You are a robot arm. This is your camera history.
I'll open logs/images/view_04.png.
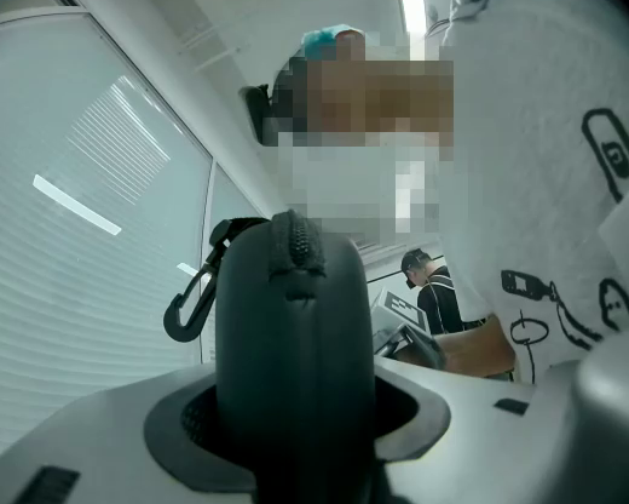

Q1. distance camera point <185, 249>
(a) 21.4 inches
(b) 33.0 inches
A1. (a)

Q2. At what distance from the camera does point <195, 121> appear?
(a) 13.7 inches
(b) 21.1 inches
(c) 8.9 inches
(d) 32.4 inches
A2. (d)

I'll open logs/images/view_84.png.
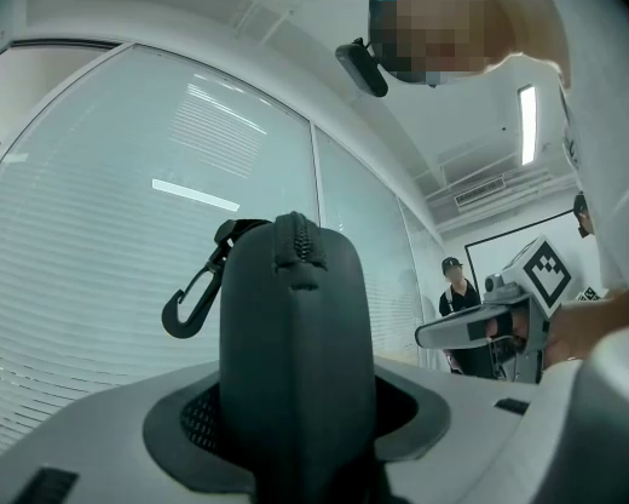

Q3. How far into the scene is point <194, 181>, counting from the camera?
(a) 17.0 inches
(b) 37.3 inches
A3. (a)

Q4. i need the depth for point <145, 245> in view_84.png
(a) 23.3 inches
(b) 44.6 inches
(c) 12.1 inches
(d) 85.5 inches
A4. (c)

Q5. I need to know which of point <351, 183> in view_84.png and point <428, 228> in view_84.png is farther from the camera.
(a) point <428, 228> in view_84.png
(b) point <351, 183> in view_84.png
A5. (a)

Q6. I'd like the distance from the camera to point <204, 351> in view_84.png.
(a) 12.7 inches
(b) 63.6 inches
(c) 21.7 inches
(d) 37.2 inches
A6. (a)

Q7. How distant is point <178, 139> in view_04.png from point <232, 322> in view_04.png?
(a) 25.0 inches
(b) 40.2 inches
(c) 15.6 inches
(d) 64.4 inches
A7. (b)

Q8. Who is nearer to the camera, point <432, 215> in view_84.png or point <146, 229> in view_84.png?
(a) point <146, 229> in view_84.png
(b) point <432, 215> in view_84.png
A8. (a)

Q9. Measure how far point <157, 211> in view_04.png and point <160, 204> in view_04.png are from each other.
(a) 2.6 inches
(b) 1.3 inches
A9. (b)

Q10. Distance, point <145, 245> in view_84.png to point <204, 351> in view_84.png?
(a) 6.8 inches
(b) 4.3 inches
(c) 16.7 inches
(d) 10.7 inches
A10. (d)

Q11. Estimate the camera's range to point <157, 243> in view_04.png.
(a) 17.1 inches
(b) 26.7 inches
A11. (a)

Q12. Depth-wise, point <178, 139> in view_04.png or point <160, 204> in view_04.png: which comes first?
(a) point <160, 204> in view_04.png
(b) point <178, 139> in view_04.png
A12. (a)

